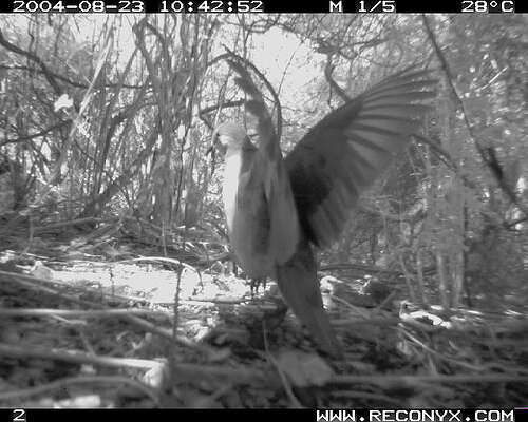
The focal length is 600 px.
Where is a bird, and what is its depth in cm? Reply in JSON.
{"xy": [310, 183], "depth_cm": 68.8}
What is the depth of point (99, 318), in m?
0.614
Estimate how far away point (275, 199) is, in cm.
60.1
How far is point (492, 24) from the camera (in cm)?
76.6
